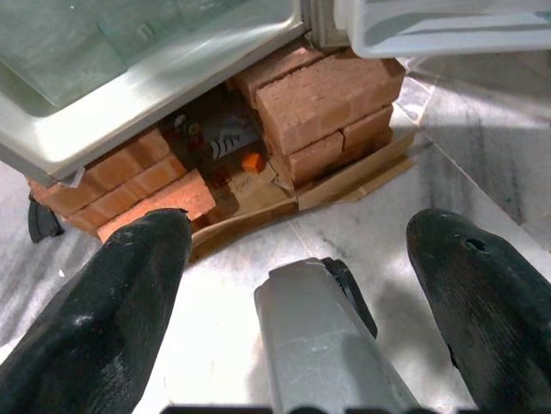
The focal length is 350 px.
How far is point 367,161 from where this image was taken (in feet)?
1.91

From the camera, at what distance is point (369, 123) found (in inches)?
22.00

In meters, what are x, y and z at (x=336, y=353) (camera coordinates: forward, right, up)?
(0.159, 0.026, -0.067)

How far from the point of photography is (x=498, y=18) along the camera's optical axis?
0.36m

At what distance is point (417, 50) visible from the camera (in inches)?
15.30

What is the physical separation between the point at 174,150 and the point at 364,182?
0.34 metres

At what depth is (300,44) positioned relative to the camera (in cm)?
53.1

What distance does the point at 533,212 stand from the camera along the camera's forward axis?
594 mm

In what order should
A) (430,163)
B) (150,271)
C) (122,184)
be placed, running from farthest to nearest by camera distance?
1. (430,163)
2. (122,184)
3. (150,271)

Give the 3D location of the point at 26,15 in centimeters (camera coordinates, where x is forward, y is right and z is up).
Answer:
(38.7, -28.2, 21.0)

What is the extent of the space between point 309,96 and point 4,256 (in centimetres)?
66.2

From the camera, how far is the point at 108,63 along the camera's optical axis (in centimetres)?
47.8

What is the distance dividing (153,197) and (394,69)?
43.6 centimetres

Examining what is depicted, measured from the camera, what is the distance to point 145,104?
471 millimetres

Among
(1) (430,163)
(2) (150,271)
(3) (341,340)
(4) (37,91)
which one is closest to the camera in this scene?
(2) (150,271)

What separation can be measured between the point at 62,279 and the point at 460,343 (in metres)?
0.73

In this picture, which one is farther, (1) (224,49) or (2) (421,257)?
(1) (224,49)

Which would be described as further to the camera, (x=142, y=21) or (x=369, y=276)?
(x=369, y=276)

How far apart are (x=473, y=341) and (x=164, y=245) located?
0.225 ft

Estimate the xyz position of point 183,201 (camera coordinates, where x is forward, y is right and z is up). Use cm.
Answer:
(59.8, -16.4, 0.7)

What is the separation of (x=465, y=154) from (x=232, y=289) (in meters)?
0.49

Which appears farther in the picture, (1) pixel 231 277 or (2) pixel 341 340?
(1) pixel 231 277

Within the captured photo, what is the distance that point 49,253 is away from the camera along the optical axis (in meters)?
0.67
